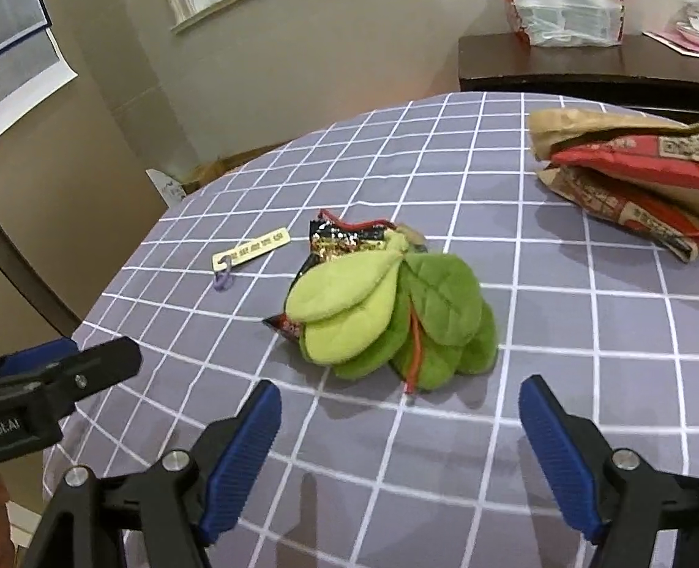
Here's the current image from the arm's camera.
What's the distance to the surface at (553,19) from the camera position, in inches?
21.2 in
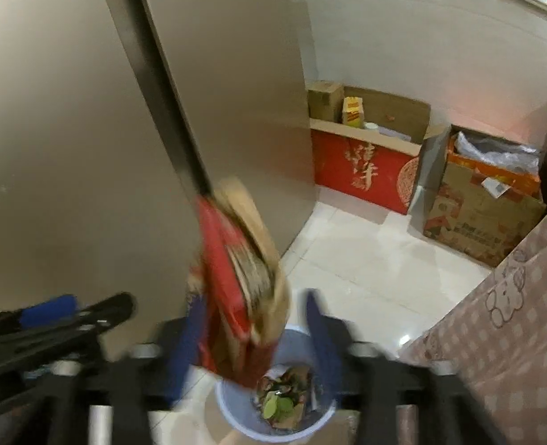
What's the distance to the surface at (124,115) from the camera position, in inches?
13.5 in
